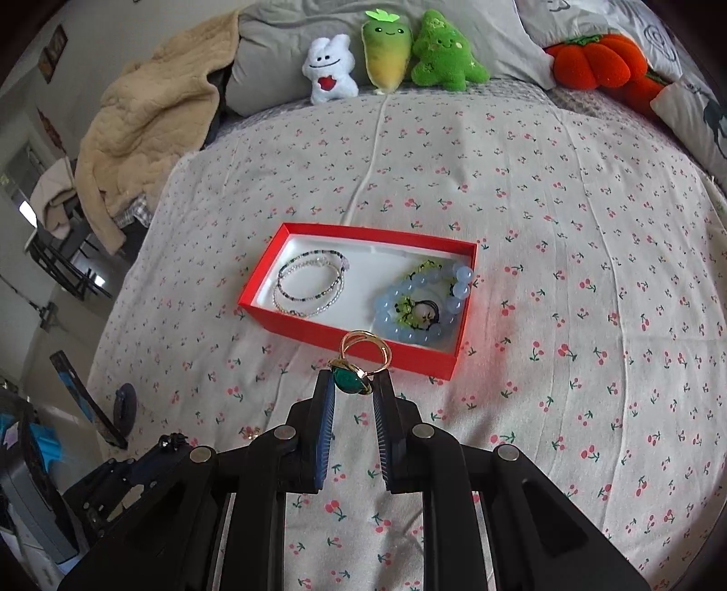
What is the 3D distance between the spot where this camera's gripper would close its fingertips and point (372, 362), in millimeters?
97

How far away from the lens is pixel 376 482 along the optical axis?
18.0 centimetres

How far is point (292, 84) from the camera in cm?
56.2

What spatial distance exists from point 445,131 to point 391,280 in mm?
266

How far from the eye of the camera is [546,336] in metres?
0.19

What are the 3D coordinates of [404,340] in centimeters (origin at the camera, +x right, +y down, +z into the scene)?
(3.4, 2.3, 19.2)

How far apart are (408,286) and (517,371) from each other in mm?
110

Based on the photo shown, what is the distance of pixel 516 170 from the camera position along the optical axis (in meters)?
0.28

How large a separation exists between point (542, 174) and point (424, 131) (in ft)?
0.58

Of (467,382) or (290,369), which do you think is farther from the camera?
(290,369)

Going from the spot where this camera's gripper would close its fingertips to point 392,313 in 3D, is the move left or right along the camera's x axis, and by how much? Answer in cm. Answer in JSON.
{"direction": "right", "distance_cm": 2.7}

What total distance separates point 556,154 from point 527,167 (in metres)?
0.06

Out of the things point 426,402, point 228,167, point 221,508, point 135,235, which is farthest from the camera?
point 135,235

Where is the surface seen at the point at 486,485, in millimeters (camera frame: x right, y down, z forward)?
(37, 50, 60)

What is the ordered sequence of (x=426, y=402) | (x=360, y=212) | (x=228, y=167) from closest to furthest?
(x=426, y=402), (x=360, y=212), (x=228, y=167)

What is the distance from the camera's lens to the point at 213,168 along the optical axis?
50.4 centimetres

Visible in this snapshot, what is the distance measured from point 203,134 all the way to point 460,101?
74.7 centimetres

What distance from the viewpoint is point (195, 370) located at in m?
0.27

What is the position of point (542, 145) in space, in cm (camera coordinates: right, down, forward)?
(25.8, -22.3, 27.3)

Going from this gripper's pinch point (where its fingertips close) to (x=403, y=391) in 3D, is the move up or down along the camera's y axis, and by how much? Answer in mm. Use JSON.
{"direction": "down", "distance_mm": 29}

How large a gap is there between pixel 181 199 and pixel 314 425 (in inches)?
27.48

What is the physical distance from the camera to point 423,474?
6.3 cm

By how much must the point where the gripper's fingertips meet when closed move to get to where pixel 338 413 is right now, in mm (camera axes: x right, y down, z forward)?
(-15, 49, 86)

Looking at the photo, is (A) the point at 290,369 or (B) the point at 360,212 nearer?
(A) the point at 290,369

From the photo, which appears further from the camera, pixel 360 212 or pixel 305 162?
pixel 305 162

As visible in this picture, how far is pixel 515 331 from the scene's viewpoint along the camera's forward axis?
0.20m

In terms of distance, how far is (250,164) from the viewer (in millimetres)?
450
